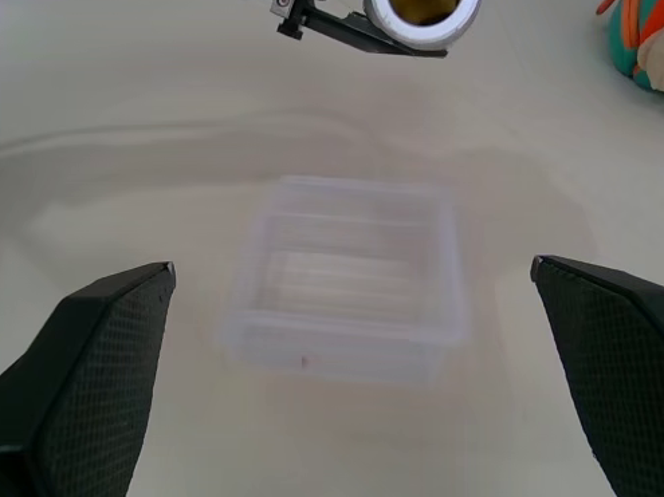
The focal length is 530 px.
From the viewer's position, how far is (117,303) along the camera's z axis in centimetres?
7.4

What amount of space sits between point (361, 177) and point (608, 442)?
0.978 ft

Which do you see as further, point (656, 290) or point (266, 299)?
point (266, 299)

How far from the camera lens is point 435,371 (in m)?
0.25

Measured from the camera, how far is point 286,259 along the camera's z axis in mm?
308

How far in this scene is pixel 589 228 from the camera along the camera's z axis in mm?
344

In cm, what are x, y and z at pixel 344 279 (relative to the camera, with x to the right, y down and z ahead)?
(0.6, 1.7, 29.9)

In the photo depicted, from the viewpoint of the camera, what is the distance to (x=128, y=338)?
77mm

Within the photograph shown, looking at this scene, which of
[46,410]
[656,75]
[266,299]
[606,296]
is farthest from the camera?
[656,75]

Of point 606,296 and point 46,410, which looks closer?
point 46,410

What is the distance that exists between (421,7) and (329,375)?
0.17 meters

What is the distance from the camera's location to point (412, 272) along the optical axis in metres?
0.30

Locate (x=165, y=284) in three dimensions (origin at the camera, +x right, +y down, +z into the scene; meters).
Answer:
(-0.031, 0.007, 0.098)

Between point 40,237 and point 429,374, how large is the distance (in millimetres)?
240

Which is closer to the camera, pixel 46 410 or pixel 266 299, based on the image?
pixel 46 410

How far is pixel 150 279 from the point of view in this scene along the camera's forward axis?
0.09 meters

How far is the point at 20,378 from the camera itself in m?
0.06

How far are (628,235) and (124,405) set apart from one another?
13.59 inches

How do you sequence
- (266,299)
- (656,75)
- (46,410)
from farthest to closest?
(656,75) > (266,299) > (46,410)

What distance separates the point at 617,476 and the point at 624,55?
52.2 centimetres

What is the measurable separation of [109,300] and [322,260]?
9.30 inches

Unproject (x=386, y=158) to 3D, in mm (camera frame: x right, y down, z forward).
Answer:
(40, -66, 386)

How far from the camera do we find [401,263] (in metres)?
0.31
